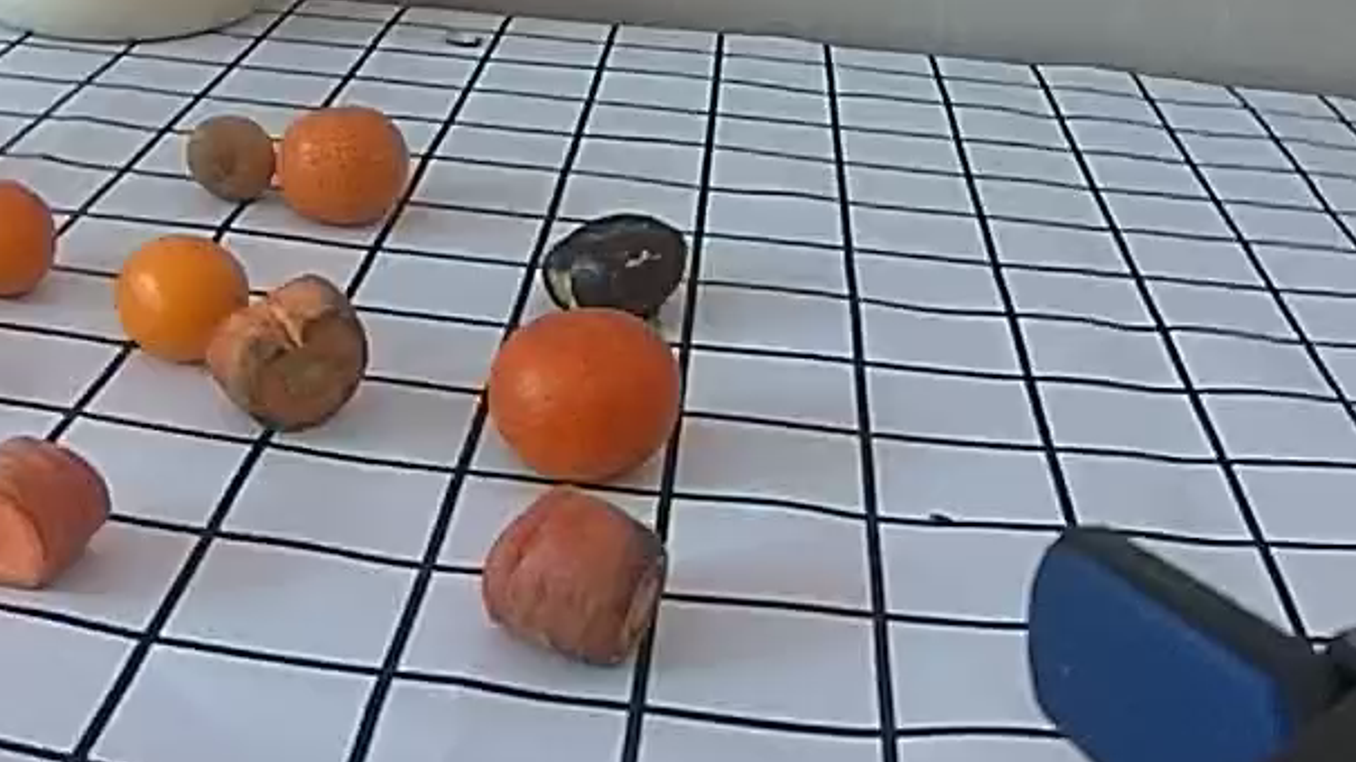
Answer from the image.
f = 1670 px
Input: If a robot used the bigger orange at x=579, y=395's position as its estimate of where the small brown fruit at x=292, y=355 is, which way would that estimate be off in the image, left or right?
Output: Right.
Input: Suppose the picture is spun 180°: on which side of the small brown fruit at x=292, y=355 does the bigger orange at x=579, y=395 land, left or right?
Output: Left.
